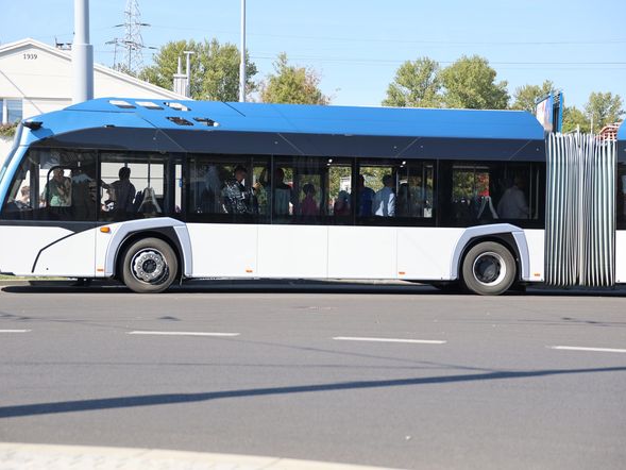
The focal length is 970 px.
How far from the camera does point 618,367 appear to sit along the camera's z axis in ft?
30.3

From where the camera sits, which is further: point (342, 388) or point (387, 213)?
point (387, 213)

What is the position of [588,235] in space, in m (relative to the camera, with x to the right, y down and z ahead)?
(4.92, 0.01, 17.31)

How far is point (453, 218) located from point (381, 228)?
1305mm

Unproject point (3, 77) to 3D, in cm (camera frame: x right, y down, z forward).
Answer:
(-1384, -706, 4302)

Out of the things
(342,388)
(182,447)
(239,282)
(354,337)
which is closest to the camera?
(182,447)

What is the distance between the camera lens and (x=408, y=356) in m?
9.57

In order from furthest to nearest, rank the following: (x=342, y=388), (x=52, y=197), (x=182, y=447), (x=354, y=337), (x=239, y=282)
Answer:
(x=239, y=282) > (x=52, y=197) > (x=354, y=337) > (x=342, y=388) > (x=182, y=447)

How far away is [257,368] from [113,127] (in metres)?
8.71

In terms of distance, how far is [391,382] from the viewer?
8.19 metres

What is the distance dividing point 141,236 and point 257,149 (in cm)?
250

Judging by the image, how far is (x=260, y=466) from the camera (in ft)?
17.3

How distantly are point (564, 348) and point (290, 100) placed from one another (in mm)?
44314

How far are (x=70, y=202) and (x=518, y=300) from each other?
25.4ft

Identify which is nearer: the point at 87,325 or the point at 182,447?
the point at 182,447

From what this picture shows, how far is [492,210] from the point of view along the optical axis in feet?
56.3

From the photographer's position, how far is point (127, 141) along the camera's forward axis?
1641 centimetres

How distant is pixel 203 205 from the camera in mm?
16571

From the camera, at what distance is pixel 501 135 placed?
56.6ft

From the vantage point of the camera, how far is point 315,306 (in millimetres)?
14517

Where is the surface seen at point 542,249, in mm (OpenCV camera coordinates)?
(4076, 255, 17194)

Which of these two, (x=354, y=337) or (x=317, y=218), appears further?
(x=317, y=218)

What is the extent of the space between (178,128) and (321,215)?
9.50 ft
